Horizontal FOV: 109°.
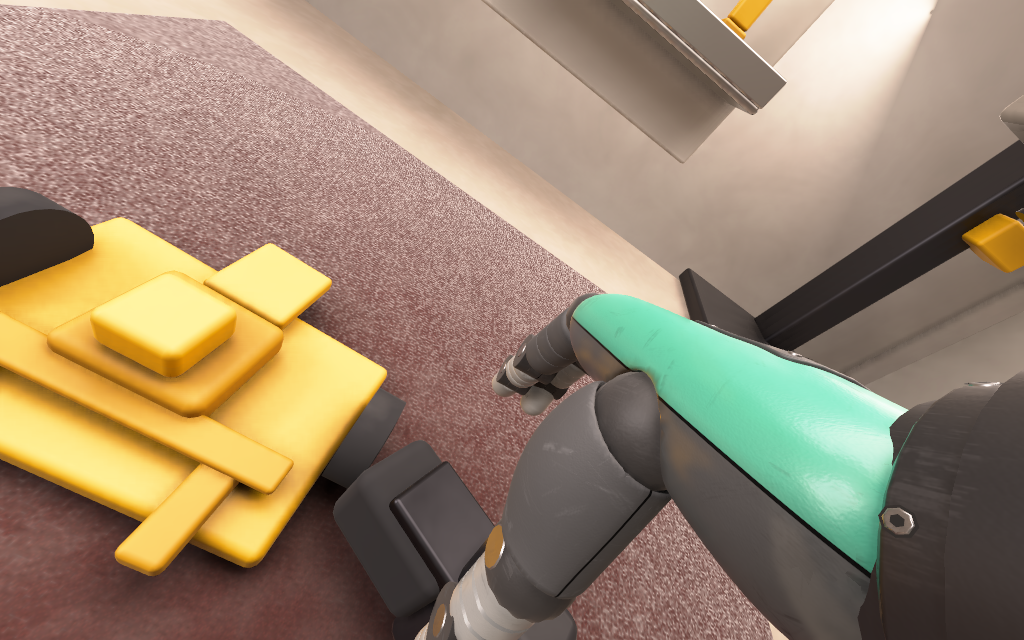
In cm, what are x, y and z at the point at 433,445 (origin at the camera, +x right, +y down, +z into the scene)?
(-8.8, 14.0, 41.5)

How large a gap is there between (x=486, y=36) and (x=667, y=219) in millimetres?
1220

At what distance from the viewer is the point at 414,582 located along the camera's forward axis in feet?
0.807

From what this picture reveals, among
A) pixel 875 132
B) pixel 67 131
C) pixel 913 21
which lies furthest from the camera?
pixel 875 132

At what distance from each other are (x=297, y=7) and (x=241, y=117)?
0.702 meters

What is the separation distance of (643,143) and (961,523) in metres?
2.010

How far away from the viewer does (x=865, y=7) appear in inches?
53.36

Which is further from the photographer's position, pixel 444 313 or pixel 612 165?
pixel 612 165

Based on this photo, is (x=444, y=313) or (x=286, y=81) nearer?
(x=444, y=313)

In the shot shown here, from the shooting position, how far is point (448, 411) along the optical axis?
0.454m

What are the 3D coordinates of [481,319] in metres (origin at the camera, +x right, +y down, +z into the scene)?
(-0.049, -0.001, 0.595)

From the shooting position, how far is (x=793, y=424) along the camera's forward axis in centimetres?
6.4

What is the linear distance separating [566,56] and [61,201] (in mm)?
1042

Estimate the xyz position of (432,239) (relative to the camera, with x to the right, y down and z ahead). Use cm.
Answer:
(-14.2, -14.3, 66.1)

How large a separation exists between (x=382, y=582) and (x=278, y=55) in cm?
100.9

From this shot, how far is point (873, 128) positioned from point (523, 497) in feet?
7.373

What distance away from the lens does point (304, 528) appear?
30.8cm

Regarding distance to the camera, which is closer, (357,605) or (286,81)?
(357,605)

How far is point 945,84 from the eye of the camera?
1423 millimetres

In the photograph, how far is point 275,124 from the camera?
0.627 m

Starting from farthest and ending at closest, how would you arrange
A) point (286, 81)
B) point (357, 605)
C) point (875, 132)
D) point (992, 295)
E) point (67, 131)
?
point (992, 295)
point (875, 132)
point (286, 81)
point (67, 131)
point (357, 605)

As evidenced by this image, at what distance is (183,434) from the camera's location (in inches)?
10.45

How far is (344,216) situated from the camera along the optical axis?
57.5 centimetres
